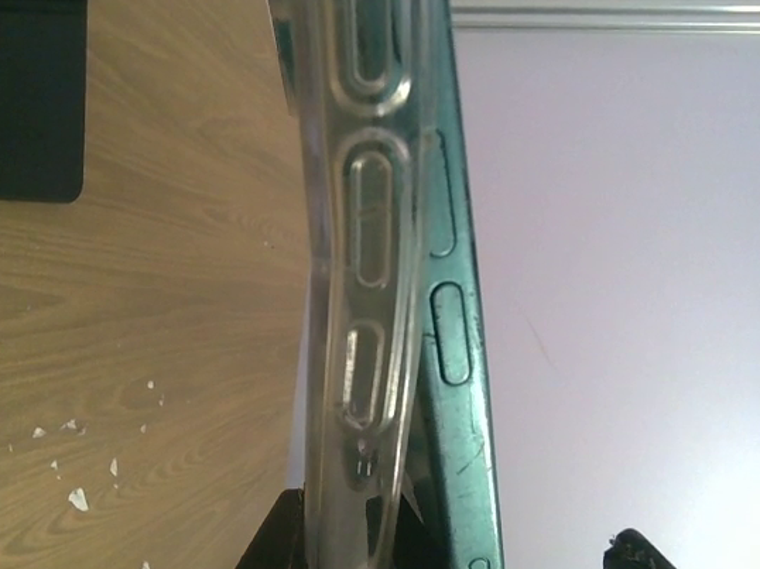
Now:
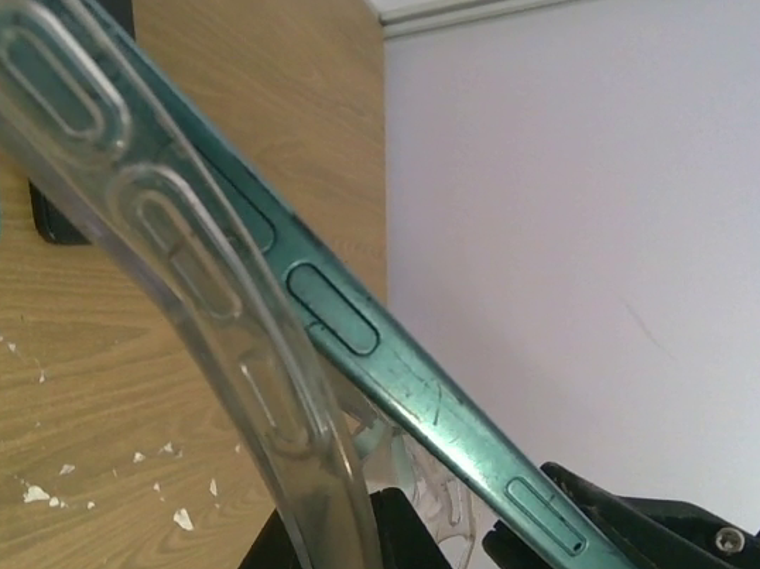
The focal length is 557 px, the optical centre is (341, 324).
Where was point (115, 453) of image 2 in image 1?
[13, 428]
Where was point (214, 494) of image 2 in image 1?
[113, 475]
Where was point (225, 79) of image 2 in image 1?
[176, 42]
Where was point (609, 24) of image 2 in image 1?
[549, 57]
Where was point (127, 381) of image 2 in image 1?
[35, 352]
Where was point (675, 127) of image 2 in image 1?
[593, 165]
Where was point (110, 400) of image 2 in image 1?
[15, 370]
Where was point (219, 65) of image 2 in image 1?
[172, 26]
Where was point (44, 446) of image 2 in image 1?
out of view
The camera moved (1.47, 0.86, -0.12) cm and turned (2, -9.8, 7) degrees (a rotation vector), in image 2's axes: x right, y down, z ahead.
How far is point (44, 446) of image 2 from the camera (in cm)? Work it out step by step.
In image 1: out of view, so can't triangulate
Depth ≈ 26.1 cm
